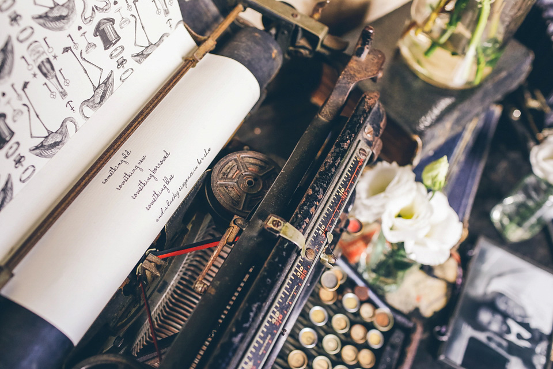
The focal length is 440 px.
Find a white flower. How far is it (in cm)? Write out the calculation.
Location: (436, 234)
Endpoints: (422, 263), (447, 198)
Span in the image = √((447 - 422)² + (263 - 198)²) = 70 px
Physical span ≈ 5.5 cm
Depth = focal length × physical span / span in the image = 440 × 5.5 / 70 = 34.6 cm
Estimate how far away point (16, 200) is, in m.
0.254
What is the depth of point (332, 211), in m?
0.290
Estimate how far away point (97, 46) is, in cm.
26.8
